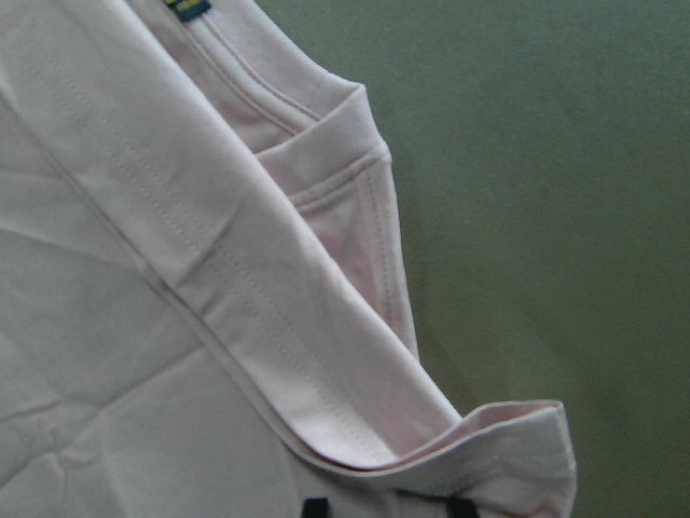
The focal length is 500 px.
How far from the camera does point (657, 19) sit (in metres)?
0.163

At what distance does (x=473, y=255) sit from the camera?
159mm

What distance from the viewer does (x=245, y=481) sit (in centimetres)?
15.5

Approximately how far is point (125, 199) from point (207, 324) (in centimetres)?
4.6

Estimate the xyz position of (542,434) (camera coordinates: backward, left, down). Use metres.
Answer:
(-0.133, -0.053, 0.047)

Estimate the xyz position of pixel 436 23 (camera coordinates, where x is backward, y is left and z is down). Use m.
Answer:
(-0.162, -0.029, -0.076)

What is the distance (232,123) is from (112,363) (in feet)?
0.276

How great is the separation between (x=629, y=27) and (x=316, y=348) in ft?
0.478

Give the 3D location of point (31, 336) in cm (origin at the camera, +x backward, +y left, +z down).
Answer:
(-15.5, 9.8, 2.5)

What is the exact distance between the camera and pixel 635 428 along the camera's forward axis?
0.158 metres

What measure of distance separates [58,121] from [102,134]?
1.6 centimetres

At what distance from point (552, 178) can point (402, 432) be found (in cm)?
9.3

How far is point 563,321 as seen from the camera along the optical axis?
0.159m

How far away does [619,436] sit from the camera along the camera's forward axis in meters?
0.157

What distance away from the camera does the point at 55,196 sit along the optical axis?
0.156 meters

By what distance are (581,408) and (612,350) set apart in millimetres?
21

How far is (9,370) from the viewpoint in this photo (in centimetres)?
15.5

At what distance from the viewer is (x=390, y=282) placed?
0.157 metres
